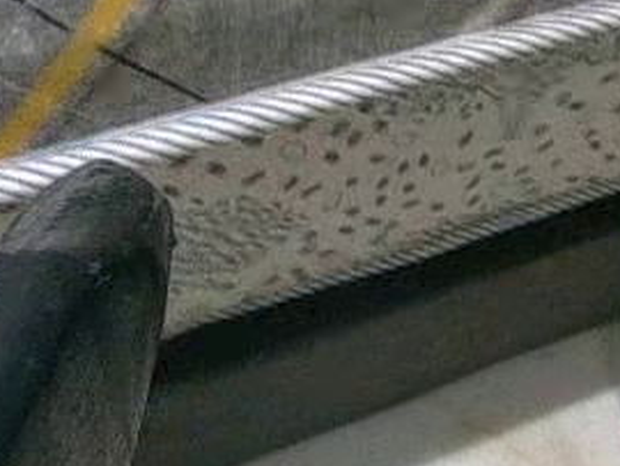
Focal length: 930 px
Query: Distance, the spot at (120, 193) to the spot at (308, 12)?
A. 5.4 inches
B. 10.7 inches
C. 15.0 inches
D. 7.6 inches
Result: D. 7.6 inches
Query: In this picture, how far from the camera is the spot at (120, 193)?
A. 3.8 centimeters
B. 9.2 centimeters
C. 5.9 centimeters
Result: B. 9.2 centimeters
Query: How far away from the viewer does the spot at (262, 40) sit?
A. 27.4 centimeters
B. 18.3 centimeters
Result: A. 27.4 centimeters
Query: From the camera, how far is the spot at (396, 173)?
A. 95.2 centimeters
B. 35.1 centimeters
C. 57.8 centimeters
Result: B. 35.1 centimeters
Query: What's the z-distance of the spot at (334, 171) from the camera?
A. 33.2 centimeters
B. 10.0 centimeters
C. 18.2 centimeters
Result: A. 33.2 centimeters
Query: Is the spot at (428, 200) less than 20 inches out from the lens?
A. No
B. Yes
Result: B. Yes
